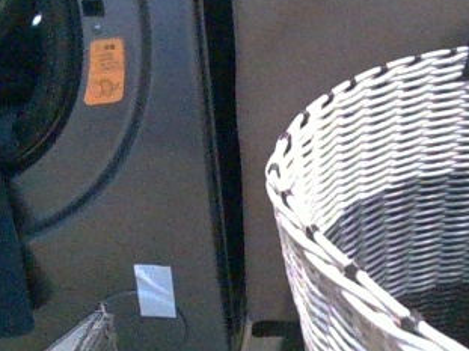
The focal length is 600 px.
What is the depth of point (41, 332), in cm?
61.8
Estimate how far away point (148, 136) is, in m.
0.498
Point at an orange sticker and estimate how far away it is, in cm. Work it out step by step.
Location: (107, 53)
Edge pixels: (104, 39), (104, 103)
Size in pixels = 103 − 39 = 64 px
Real size ≈ 5.1 cm
Depth = focal length × real size / size in pixels = 600 × 5.1 / 64 = 47.8 cm
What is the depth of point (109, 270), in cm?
57.1
